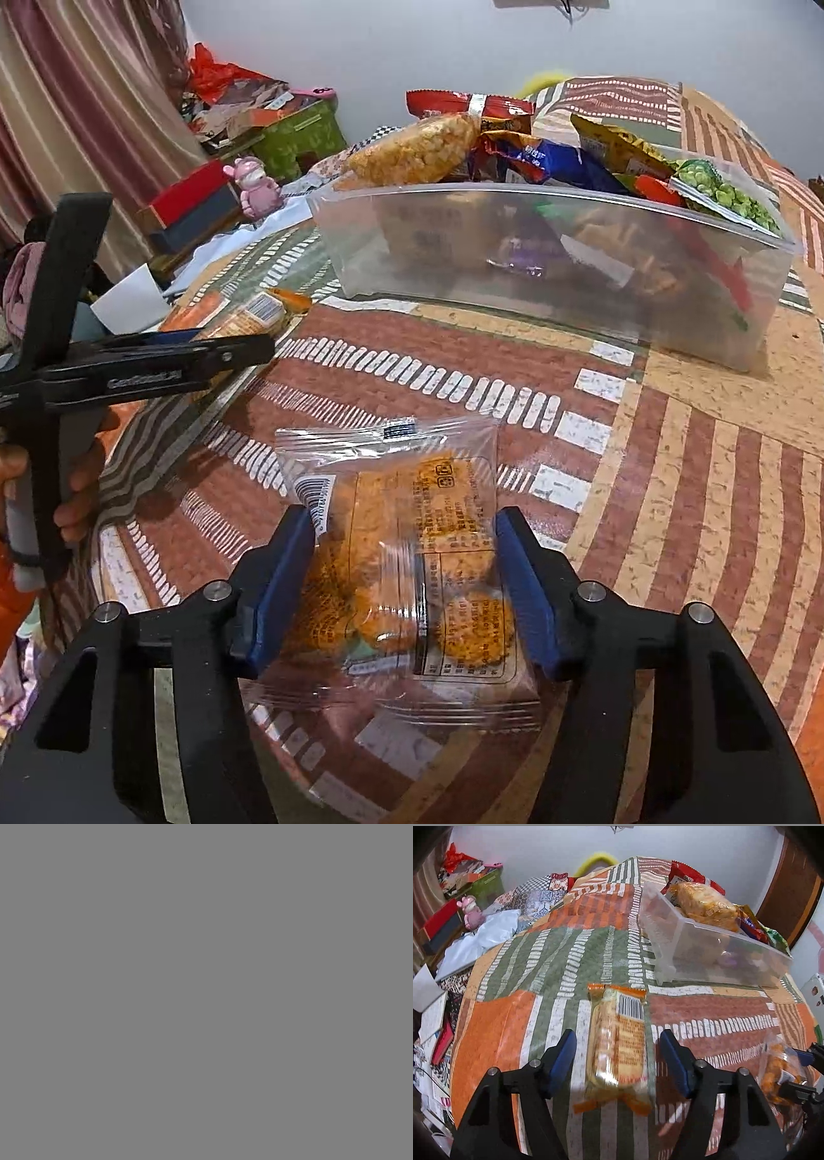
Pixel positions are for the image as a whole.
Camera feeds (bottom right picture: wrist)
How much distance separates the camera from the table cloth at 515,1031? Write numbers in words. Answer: eleven centimetres
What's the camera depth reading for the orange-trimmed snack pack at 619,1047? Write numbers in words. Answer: ten centimetres
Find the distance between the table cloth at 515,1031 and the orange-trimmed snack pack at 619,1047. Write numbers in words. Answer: nine centimetres
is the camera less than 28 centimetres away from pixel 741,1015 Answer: yes
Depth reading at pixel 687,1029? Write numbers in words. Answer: thirteen centimetres
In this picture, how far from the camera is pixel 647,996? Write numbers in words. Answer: fifteen centimetres
